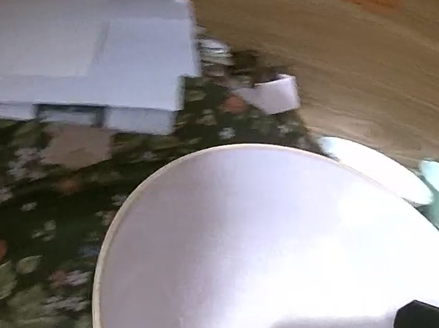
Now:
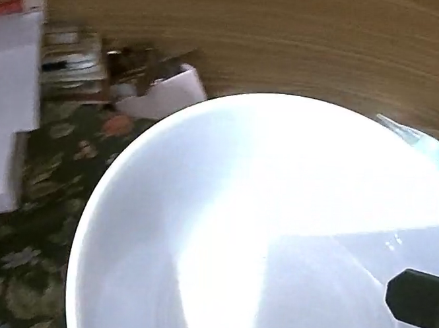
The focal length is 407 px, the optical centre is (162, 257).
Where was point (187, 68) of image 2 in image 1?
[285, 77]
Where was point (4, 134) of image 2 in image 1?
[171, 73]
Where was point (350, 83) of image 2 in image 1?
[406, 120]
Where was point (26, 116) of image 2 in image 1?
[189, 66]
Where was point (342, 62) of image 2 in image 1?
[402, 100]
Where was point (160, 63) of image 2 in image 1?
[263, 69]
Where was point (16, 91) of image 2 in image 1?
[178, 48]
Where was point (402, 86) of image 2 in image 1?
out of view
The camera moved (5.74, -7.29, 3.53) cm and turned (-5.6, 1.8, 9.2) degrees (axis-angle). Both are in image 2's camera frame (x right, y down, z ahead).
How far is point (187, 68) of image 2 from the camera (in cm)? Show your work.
Match in image 1: (285, 77)
Lens distortion: too large to triangulate
Depth ≈ 30.0 cm
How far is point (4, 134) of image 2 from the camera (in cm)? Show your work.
Match in image 1: (171, 73)
Lens distortion: too large to triangulate
Depth ≈ 18.4 cm
